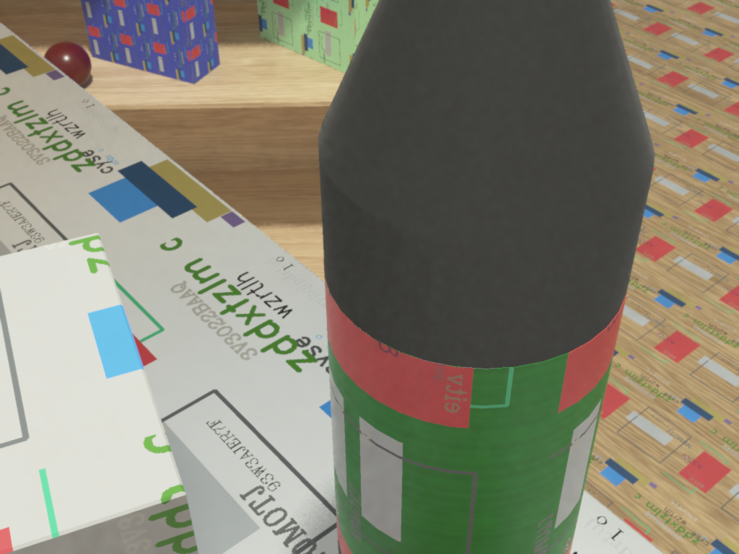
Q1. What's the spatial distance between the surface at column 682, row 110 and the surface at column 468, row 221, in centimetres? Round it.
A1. 221 cm

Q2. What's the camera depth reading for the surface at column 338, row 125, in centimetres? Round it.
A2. 21 cm

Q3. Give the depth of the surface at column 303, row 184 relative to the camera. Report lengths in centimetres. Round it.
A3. 153 cm

